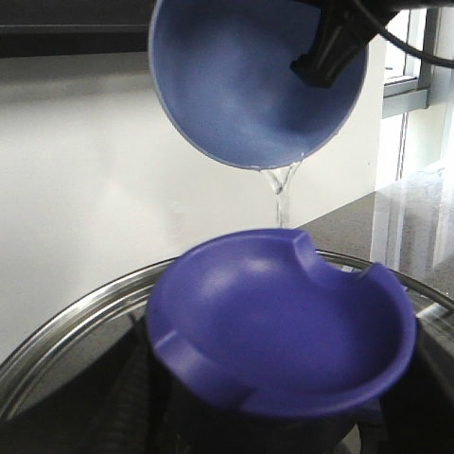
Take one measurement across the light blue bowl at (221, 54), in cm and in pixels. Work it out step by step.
True span: about 13.9 cm
Edge pixels: (155, 84), (360, 84)
Span in pixels = 360 - 155 = 205 px
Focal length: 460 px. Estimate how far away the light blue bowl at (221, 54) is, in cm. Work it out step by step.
Depth = focal length * true span / span in pixels = 460 * 13.9 / 205 = 31.2 cm
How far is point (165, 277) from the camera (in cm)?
10.9
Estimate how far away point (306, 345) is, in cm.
10.7
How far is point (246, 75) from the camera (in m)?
0.342
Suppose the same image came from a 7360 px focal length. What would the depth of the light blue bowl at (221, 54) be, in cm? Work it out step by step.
Depth = focal length * true span / span in pixels = 7360 * 13.9 / 205 = 499.0 cm
